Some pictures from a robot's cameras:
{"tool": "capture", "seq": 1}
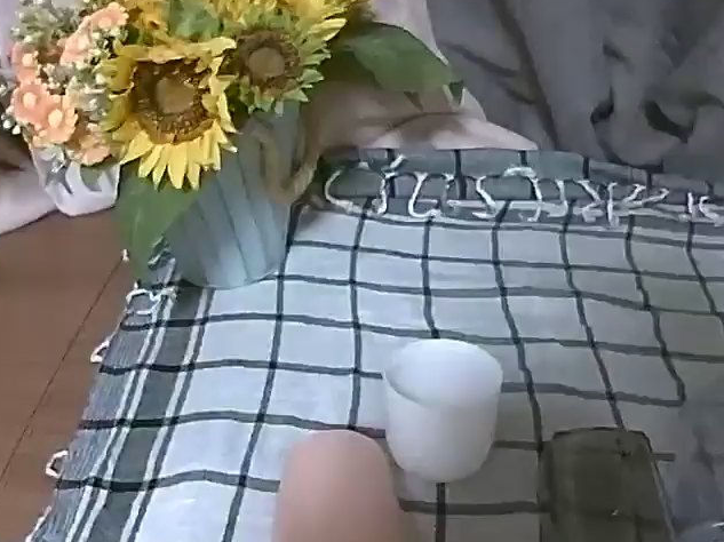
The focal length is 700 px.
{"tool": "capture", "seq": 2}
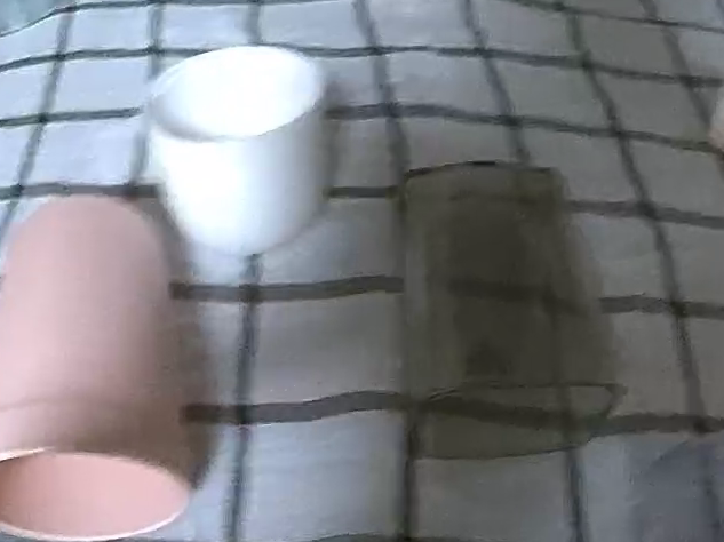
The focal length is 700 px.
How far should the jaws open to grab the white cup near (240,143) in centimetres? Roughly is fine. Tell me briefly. I'd estimate 7 cm.
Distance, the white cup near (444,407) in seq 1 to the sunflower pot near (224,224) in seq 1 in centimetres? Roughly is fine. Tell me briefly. About 25 cm, straight-line.
